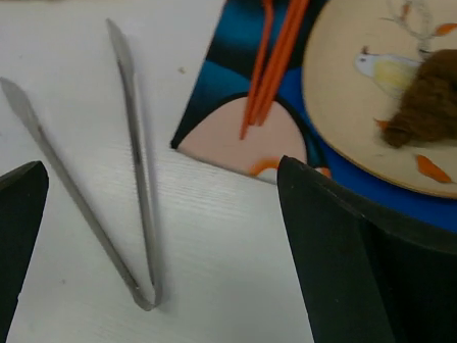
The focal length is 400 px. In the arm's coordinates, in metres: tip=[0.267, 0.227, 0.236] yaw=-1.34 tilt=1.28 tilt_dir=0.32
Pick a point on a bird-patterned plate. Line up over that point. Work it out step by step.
Bird-patterned plate: at (408, 10)
Spot straight below the gripper: (244, 234)
Offset right in the picture ≈ 0.157 m
Offset up in the picture ≈ 0.177 m
Picture right, in the arm's axes = (cos(yaw), sin(yaw)) = (cos(-1.34), sin(-1.34)) = (0.229, -0.973)
Picture up, in the arm's axes = (-sin(yaw), cos(yaw)) = (0.973, 0.229)
Move = offset right · picture right + offset up · picture up = 0.157 · (0.229, -0.973) + 0.177 · (0.973, 0.229) = (0.208, -0.112) m
New position = tip + move = (0.267, 0.227) + (0.208, -0.112) = (0.475, 0.115) m
Length of the move = √(0.208² + (-0.112)²) = 0.236 m
Already lined up (within 0.02 m)? 0.236 ≥ 0.02, so no
